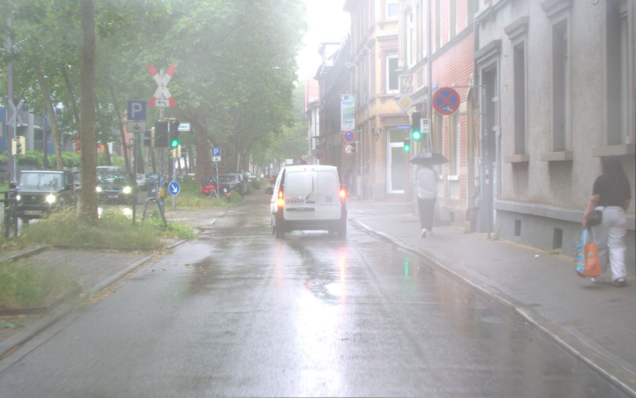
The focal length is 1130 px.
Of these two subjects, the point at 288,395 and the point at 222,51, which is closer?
the point at 288,395

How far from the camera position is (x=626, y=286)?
43.9 ft

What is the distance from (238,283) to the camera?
1559 centimetres

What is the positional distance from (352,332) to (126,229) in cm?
1183

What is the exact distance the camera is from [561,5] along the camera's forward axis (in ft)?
60.0

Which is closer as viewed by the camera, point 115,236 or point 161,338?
point 161,338

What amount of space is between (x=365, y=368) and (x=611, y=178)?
577cm

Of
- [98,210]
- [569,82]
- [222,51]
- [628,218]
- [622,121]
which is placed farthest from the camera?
[222,51]

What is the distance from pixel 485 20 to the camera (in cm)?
2539

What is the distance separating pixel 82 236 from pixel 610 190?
1071cm

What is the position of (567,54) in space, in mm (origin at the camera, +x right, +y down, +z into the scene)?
(4131, -2279, 18630)

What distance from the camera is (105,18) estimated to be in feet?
74.7

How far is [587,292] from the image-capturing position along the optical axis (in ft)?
44.7

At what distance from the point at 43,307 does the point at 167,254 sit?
9.21 meters

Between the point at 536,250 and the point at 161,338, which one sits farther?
the point at 536,250

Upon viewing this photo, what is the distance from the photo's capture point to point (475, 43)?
27561mm

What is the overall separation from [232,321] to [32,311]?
6.64ft

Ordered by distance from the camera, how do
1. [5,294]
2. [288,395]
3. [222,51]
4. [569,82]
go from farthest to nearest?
[222,51]
[569,82]
[5,294]
[288,395]

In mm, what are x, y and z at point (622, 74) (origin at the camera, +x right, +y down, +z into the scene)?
(4180, -1630, 15481)

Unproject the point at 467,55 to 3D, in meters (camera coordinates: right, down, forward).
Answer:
(3.81, -3.49, 28.57)

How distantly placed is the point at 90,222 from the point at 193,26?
34709 millimetres

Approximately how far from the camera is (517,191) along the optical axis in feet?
74.0

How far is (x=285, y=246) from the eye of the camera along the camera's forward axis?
23.8 m
